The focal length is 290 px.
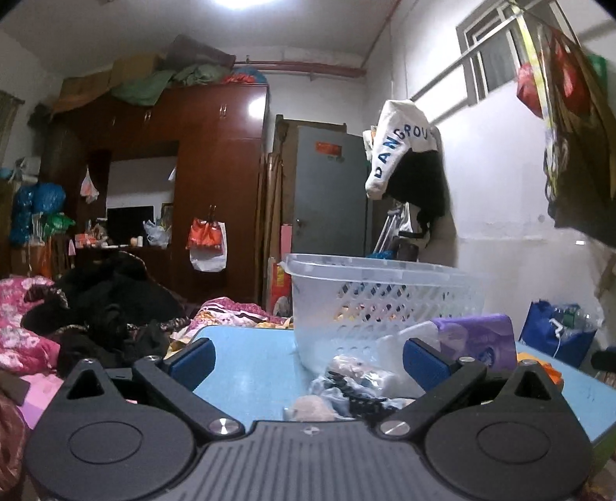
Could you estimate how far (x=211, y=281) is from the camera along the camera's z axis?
8.101ft

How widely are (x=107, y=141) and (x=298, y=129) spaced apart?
6.545 ft

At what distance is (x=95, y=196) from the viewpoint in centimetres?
245.8

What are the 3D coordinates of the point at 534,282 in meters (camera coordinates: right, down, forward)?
(0.818, 0.096, 0.807)

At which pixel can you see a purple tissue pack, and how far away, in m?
(479, 337), 0.225 m

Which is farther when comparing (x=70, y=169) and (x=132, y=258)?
(x=70, y=169)

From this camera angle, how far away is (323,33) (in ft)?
8.21

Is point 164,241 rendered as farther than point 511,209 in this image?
Yes

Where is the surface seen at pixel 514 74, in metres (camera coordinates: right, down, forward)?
(0.954, -0.857, 0.910)

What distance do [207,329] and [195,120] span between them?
8.262 ft

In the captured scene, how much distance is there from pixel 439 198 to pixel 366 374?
1430 mm

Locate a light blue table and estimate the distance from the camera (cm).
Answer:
[250, 368], 31.9 cm

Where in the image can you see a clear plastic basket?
(382, 294)

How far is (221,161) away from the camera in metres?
2.43

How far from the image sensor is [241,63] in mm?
2756

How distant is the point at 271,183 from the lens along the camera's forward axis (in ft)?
9.34

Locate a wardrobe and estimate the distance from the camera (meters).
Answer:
(214, 161), 2.425 meters

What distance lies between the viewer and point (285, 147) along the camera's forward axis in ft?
9.65

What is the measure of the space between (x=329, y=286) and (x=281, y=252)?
259.5cm

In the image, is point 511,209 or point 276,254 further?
point 276,254

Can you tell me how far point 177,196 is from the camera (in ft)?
7.91
